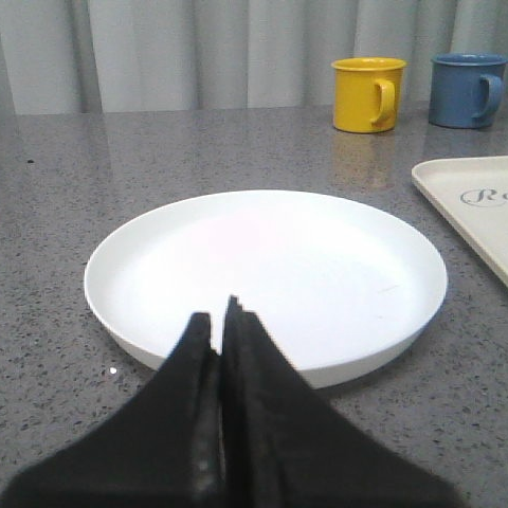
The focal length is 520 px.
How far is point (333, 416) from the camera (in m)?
0.076
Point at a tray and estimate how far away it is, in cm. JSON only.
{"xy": [504, 201], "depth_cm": 37.1}
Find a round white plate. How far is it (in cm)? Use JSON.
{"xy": [344, 283], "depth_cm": 28.5}
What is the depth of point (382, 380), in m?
0.216
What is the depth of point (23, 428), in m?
0.202
